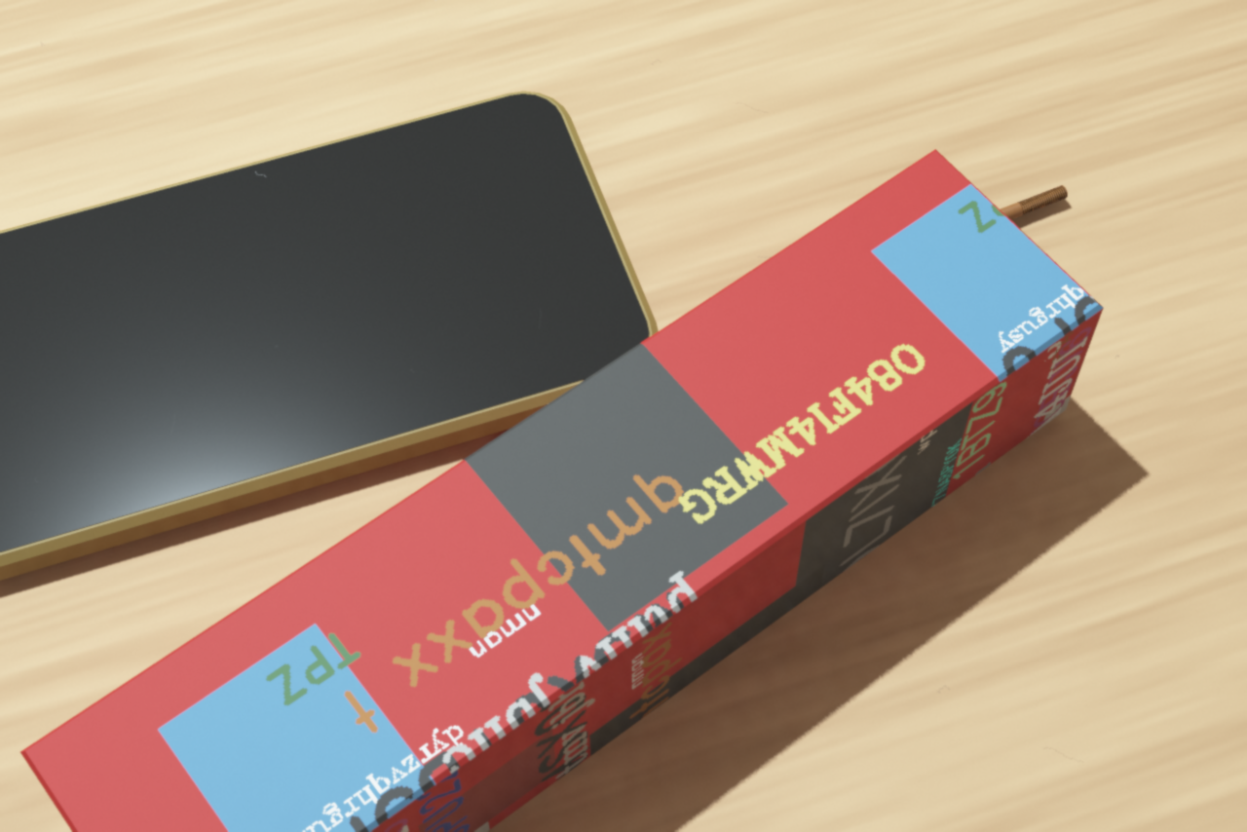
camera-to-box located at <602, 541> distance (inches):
13.3
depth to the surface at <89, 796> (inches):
12.5
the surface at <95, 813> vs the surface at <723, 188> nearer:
surface at <95, 813>
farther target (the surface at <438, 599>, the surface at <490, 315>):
surface at <490, 315>
